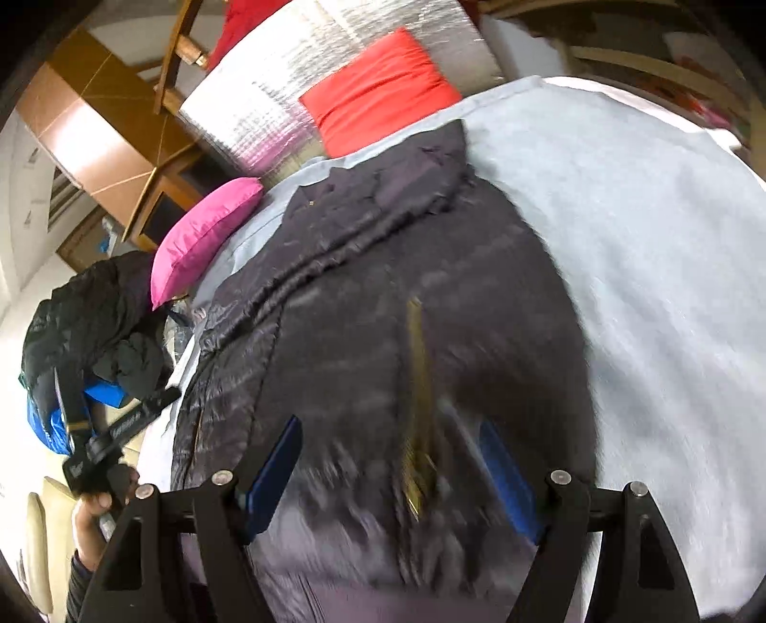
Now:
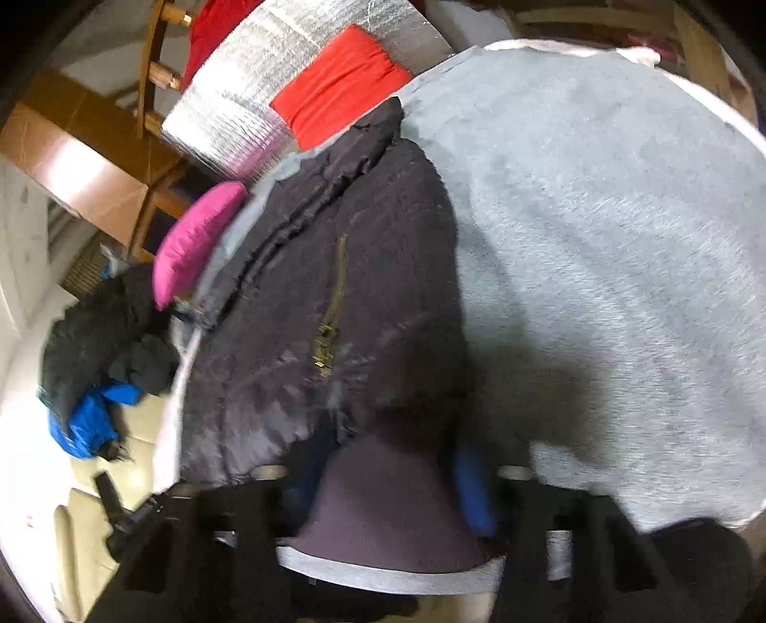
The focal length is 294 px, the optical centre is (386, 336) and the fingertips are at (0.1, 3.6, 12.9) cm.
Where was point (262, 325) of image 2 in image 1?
[290, 384]
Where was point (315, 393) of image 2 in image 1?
[402, 539]
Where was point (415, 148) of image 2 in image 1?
[503, 198]
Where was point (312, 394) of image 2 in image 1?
[399, 539]
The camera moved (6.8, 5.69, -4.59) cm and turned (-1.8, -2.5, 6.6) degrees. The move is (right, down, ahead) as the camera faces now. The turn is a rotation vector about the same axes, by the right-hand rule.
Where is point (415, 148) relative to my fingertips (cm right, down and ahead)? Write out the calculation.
In image 1: (503, 198)
Lens distortion: too large to triangulate
Depth by eye ≈ 24.9 cm
Right of the camera ≈ 2.9 cm
Down from the camera ≈ -18.8 cm
Offset = (right, down, depth) - fingertips = (2.9, -18.8, 24.9) - (0.1, 3.6, 12.9) = (2.8, -22.4, 12.0) cm
If I closed now, would that point be between the fingertips? no
